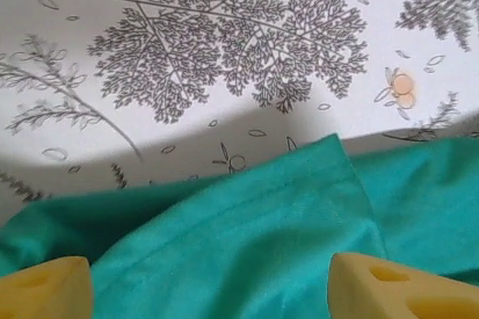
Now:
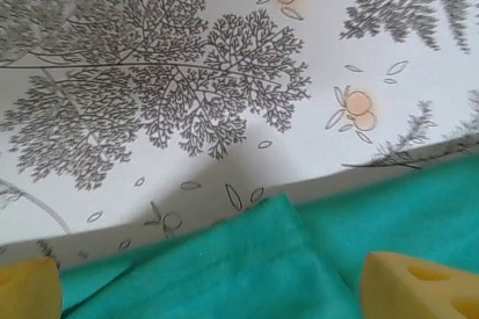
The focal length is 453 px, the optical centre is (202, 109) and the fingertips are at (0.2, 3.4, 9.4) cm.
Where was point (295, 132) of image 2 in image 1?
[350, 100]
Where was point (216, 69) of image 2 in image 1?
[292, 33]
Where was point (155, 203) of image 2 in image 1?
[225, 145]
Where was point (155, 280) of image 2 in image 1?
[209, 208]
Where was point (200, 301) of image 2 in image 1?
[252, 225]
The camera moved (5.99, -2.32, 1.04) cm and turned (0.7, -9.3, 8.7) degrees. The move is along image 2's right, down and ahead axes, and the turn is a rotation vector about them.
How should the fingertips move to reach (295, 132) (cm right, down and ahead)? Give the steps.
Match in image 1: (350, 100)
Lens distortion: small
With the camera's turn undone = (350, 100) rotated by (-0.7, 9.3, -8.7) degrees = (433, 75)
Shift in x = 433 - 295 = 138 px
Pixels from centre = 433 - 202 = 231 px
Depth = (focal length * move right - pixels from centre * move ahead) / shift = (453 * 5.99 - 231 * 1.04) / 138 = (2713.47 - 240.24) / 138 = 2473.23 / 138 = 17.9 cm
Right of the camera = (x - centre x) * depth / focal length = (295 - 202) * 17.9 / 453 = 3.7 cm
Down from the camera = (y - centre y) * depth / focal length = (132 - 109) * 17.9 / 453 = 0.9 cm
Offset = (right, down, depth) - fingertips = (3.7, 0.9, 17.9) - (0.2, 3.4, 9.4) = (3.5, -2.5, 8.5) cm
Between the fingers? no
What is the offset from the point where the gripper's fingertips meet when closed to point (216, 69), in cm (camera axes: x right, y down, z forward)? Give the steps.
Match in image 1: (292, 33)
Lens distortion: small
With the camera's turn undone = (292, 33) rotated by (-0.7, 9.3, -8.7) degrees = (358, 16)
Shift in x = 358 - 216 = 142 px
Pixels from centre = 358 - 202 = 156 px
Depth = (focal length * move right - pixels from centre * move ahead) / shift = (453 * 5.99 - 156 * 1.04) / 142 = (2713.47 - 162.24) / 142 = 2551.23 / 142 = 18.0 cm
Right of the camera = (x - centre x) * depth / focal length = (216 - 202) * 18.0 / 453 = 0.6 cm
Down from the camera = (y - centre y) * depth / focal length = (69 - 109) * 18.0 / 453 = -1.6 cm
Offset = (right, down, depth) - fingertips = (0.6, -1.6, 18.0) - (0.2, 3.4, 9.4) = (0.4, -5.0, 8.6) cm
Between the fingers? no
